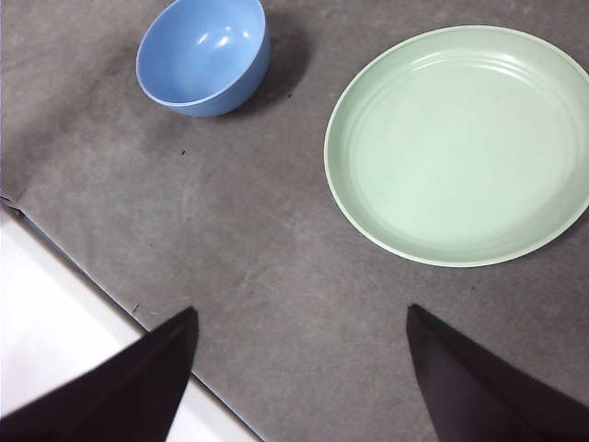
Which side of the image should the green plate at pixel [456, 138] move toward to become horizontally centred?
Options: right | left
left
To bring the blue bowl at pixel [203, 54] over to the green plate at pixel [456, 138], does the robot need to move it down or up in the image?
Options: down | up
down
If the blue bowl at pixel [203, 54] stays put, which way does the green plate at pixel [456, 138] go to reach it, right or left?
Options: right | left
left
